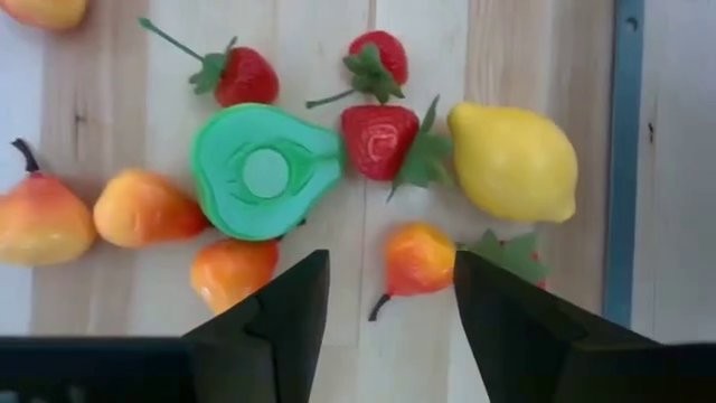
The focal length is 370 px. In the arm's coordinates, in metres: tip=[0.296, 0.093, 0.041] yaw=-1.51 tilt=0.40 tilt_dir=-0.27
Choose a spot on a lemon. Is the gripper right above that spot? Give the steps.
Lemon: pixel (516, 156)
Where the gripper would land: (365, 248)
Error right in the picture ≈ 0.053 m
Error up in the picture ≈ 0.038 m
Picture right, in the arm's axes = (cos(yaw), sin(yaw)) = (cos(-1.51), sin(-1.51)) = (0.061, -0.998)
Picture up, in the arm's axes = (-sin(yaw), cos(yaw)) = (0.998, 0.061)
Move = error right × picture right + error up × picture up = 0.053 × (0.061, -0.998) + 0.038 × (0.998, 0.061) = (0.041, -0.051) m
Goal = tip + move = (0.296, 0.093) + (0.041, -0.051) = (0.337, 0.042) m
Distance to move = √(0.041² + (-0.051)²) = 0.065 m
Lined up (within 0.02 m)? 0.065 ≥ 0.02, so no
